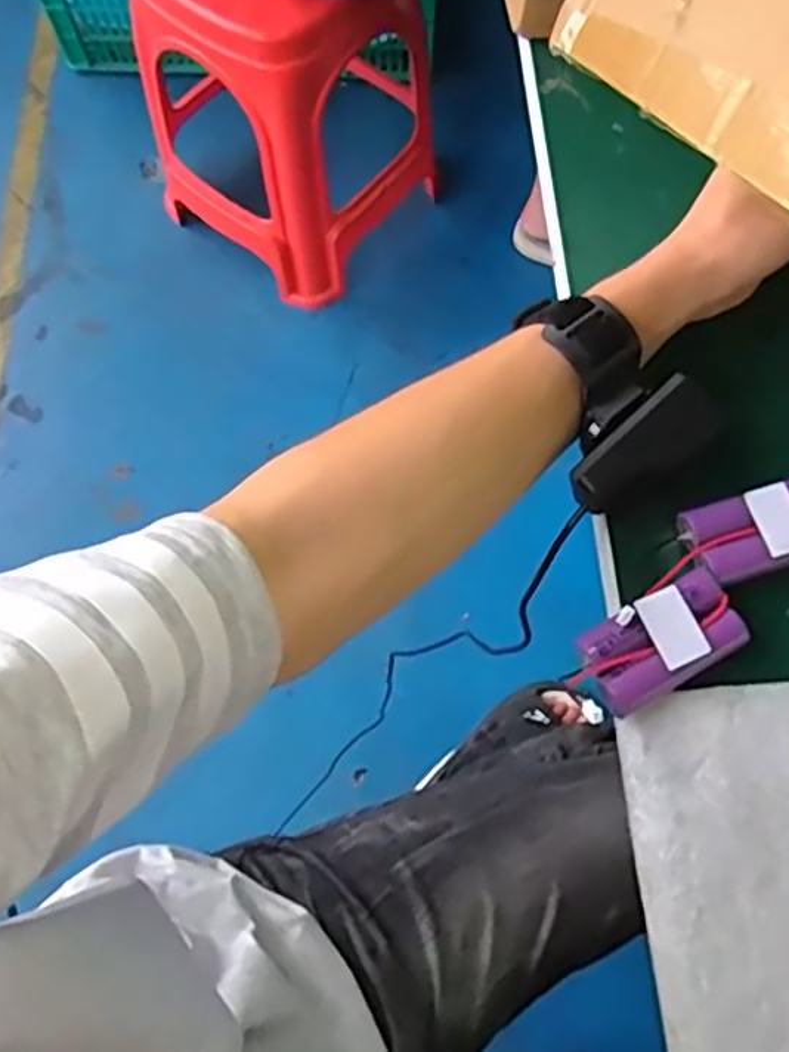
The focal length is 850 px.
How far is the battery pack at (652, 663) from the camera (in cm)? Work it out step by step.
Opposite edges: (599, 695), (736, 611)
Actual span ≈ 6.7 cm
Span in pixels = √((736 − 599)² + (695 − 611)²) = 161 px
Depth = focal length × actual span / span in pixels = 850 × 6.7 / 161 = 35.4 cm
